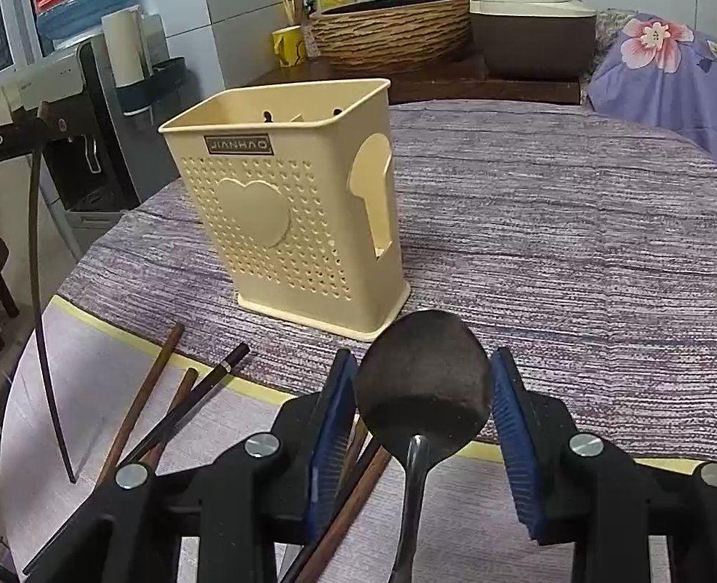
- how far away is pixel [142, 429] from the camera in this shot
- ~10.8 inches
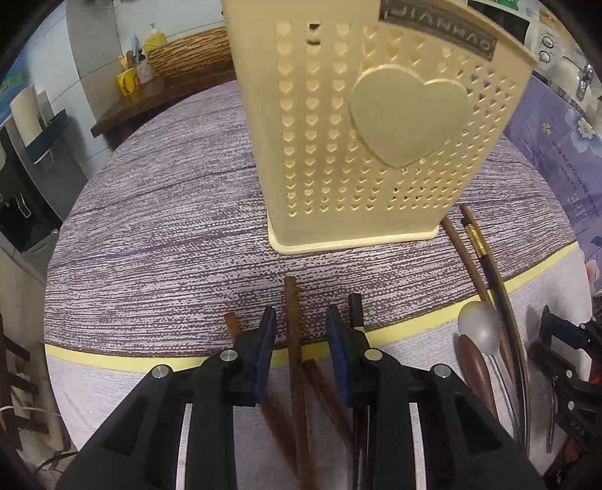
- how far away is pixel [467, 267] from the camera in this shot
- ~5.8 inches
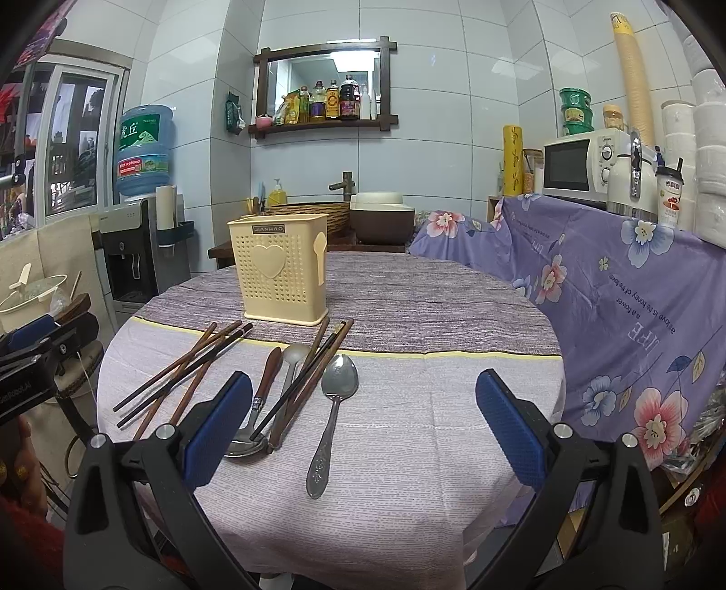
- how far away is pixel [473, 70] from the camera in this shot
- ~42.2 inches
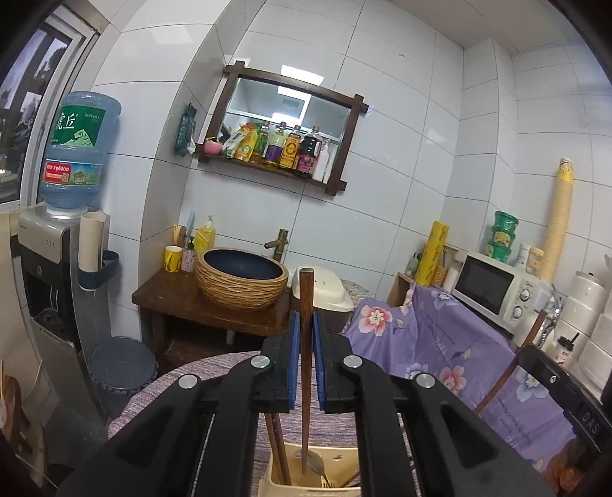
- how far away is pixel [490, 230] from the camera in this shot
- ~38.3 inches
